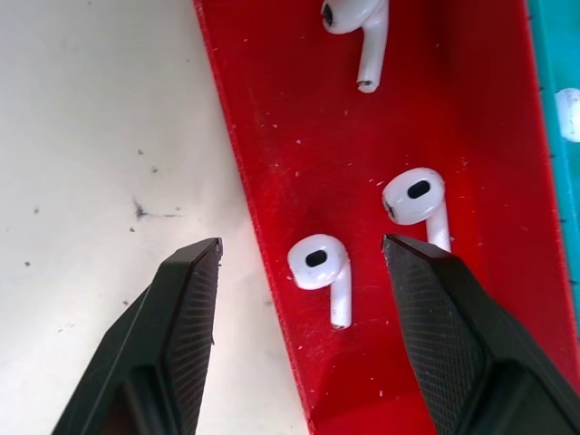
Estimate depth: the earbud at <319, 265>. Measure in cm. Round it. Approx. 12 centimetres.
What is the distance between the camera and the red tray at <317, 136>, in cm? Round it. Approx. 13 centimetres.
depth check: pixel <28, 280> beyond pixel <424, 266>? Yes.
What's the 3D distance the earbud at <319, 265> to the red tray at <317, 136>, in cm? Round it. Approx. 5 centimetres.
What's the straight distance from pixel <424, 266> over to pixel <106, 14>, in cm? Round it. Approx. 13 centimetres.
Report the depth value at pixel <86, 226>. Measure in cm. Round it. Approx. 13 centimetres.
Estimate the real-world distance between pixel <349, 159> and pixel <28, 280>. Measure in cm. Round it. Approx. 12 centimetres.
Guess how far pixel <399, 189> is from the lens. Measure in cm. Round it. Approx. 13 centimetres.
